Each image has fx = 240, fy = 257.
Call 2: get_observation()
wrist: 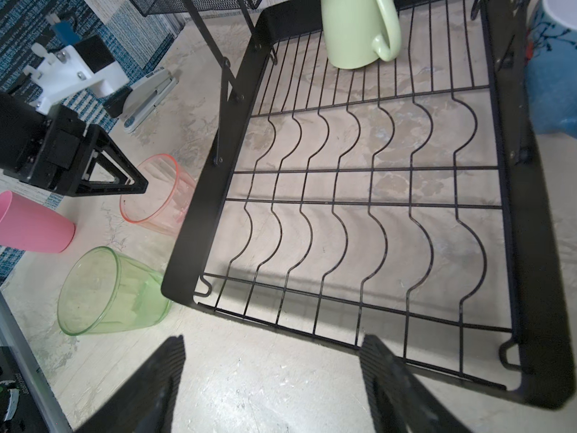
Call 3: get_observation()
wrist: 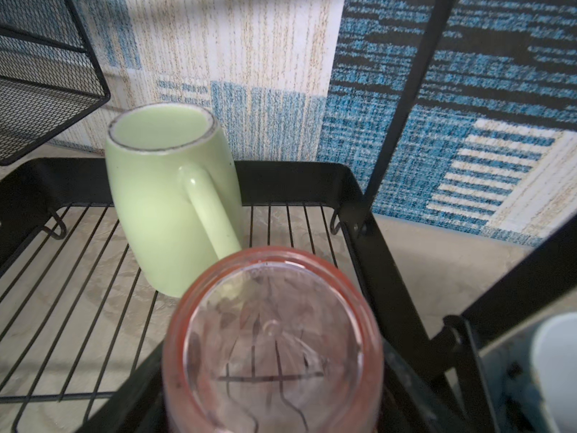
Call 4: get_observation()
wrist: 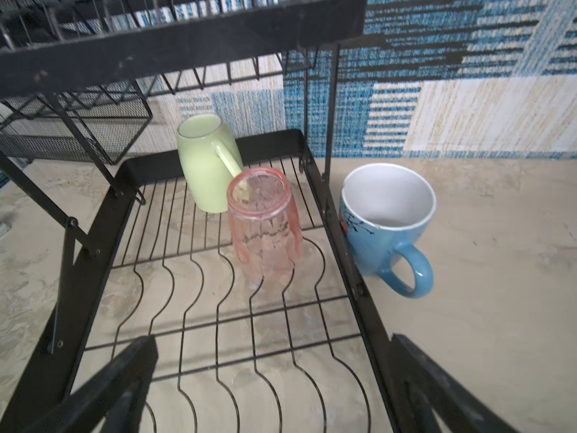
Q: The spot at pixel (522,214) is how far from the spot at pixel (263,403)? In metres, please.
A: ~0.388 m
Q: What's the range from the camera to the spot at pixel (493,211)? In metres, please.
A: ~0.350 m
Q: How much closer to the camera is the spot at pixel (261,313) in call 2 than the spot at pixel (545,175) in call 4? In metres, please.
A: 0.125 m
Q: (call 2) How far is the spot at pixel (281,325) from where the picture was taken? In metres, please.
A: ~0.247 m
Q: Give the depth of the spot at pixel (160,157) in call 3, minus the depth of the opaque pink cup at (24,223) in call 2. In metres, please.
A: -0.244 m
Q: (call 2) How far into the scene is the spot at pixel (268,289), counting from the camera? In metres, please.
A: ~0.268 m
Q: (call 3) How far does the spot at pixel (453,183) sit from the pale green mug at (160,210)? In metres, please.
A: ~0.300 m
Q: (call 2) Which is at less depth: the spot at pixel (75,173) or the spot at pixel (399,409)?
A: the spot at pixel (399,409)
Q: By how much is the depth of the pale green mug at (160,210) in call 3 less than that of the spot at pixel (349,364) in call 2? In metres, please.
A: 0.102 m
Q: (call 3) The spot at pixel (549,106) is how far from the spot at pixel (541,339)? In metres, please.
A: ~0.224 m
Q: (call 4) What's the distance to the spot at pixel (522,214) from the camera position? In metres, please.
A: ~0.345 m
